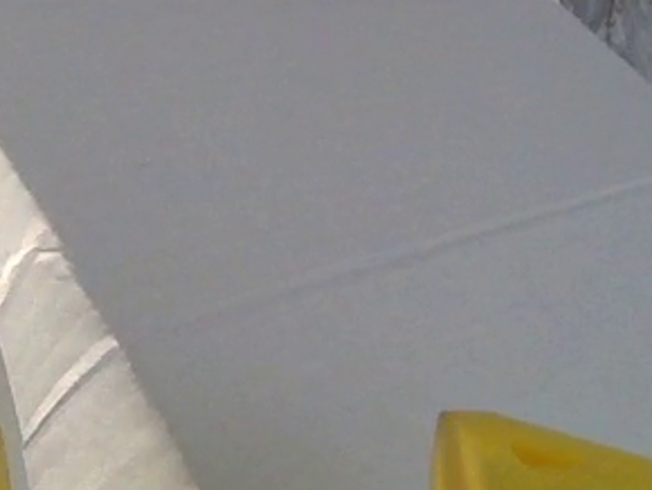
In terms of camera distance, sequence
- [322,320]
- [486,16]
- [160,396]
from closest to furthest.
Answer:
[160,396]
[322,320]
[486,16]

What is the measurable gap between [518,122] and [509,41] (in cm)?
3.4

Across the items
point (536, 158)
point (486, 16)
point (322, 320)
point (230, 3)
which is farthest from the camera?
point (486, 16)

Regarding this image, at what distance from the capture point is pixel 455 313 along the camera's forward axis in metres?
0.15

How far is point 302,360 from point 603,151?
11.5 centimetres

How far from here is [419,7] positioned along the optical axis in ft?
0.69

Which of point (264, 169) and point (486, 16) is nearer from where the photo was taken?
point (264, 169)

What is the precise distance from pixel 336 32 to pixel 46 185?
0.08m

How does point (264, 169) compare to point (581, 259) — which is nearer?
point (264, 169)

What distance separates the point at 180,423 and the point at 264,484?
0.01m

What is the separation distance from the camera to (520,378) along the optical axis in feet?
0.49

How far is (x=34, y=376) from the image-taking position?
0.413ft

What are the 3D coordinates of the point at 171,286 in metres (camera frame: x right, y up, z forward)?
(-0.022, -0.006, 0.126)

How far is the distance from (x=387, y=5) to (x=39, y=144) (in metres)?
0.10

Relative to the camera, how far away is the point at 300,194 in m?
0.15

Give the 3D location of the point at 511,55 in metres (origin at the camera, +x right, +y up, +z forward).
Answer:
(0.045, 0.047, 0.222)

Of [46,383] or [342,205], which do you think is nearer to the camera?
[46,383]

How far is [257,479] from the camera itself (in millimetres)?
113

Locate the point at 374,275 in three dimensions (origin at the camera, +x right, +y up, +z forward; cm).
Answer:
(0.7, -0.5, 14.8)

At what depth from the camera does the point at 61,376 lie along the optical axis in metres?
0.12

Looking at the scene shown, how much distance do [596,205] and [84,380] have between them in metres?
0.12

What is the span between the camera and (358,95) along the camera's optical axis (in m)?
0.18

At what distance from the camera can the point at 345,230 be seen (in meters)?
0.15
